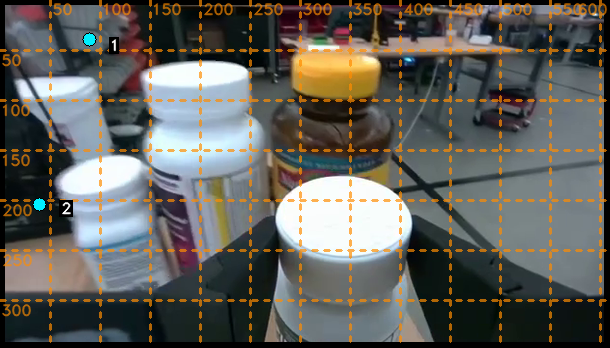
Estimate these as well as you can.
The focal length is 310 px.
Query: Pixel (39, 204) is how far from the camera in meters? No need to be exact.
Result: around 0.43 m
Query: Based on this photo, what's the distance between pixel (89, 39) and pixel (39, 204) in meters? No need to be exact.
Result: around 2.13 m
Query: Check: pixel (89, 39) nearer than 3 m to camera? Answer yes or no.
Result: yes
